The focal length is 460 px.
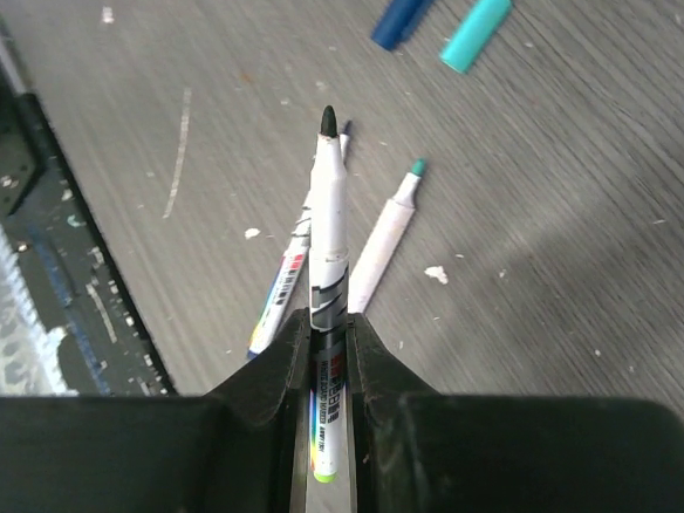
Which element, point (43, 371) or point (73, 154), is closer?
point (73, 154)

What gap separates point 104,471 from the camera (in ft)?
0.10

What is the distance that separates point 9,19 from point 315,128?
32.5cm

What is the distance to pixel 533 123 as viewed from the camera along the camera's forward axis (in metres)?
0.18

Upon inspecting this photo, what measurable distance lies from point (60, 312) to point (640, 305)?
382mm

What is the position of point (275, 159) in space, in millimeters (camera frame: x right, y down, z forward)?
(-35, -50, 241)

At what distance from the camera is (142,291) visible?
0.31 m

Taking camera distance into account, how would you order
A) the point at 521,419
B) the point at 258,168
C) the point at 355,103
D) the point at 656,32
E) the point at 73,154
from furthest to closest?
the point at 73,154 > the point at 258,168 > the point at 355,103 > the point at 656,32 > the point at 521,419

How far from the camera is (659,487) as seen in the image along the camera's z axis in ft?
0.10

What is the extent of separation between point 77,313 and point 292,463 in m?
0.32

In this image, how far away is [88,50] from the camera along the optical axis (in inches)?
12.59

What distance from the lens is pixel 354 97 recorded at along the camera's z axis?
215 millimetres

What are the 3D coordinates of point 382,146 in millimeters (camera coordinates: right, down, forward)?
(18, -49, 209)

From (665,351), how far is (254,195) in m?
0.20

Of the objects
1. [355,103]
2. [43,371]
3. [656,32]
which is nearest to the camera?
[656,32]

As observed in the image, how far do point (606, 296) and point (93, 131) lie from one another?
33.1cm

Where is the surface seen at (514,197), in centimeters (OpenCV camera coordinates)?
(6.8, -2.3, 18.2)

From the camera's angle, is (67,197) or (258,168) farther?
(67,197)

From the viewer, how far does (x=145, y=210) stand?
0.30m

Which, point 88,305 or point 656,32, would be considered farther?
point 88,305

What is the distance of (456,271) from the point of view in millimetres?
196

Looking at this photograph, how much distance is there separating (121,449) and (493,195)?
0.18 metres

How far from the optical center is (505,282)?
186mm
